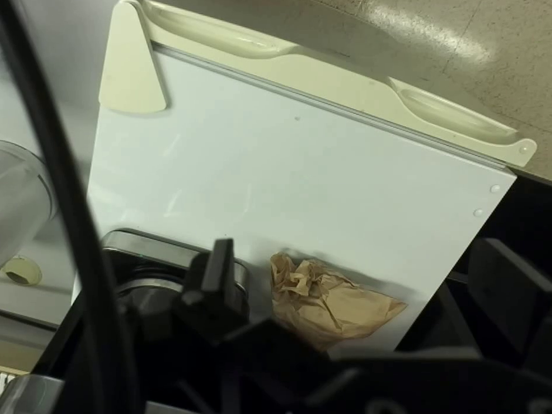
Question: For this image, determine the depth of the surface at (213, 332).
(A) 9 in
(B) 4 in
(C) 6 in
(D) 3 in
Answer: B

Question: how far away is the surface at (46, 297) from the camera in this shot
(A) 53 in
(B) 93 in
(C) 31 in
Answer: C

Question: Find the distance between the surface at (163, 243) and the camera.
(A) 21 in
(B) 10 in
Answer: A

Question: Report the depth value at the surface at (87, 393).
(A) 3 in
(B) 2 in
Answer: A

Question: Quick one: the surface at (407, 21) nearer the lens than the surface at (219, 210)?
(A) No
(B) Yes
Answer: A

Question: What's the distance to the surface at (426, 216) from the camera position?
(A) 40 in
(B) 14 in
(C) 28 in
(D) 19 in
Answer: D

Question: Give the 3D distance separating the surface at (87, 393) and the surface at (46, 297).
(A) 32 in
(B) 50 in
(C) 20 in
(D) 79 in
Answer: A

